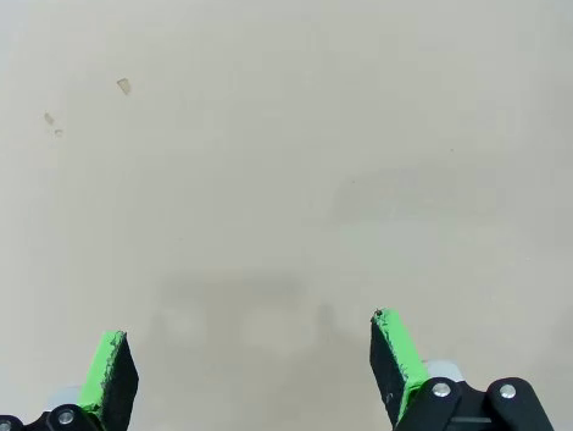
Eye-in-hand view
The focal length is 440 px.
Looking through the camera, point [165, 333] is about 24.9 cm away.
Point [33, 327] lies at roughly 25.2 cm from the camera.
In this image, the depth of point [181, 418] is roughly 24.2 cm.
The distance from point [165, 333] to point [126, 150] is 11.6 cm.
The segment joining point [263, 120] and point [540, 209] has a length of 18.2 cm.
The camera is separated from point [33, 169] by 26.5 cm.
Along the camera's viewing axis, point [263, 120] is 26.1 cm out.
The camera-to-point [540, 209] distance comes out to 24.7 cm.
